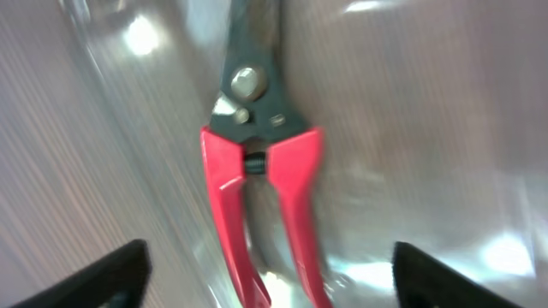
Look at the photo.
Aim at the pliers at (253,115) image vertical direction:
up
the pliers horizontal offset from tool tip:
left: 0.007 m
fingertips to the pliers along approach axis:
0.033 m
